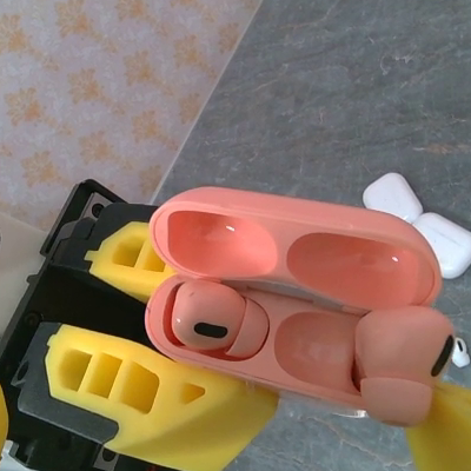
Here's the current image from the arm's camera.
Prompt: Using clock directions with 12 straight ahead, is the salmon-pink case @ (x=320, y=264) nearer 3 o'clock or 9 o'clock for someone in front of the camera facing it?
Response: 9 o'clock

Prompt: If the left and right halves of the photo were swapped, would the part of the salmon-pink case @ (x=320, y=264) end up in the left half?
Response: yes

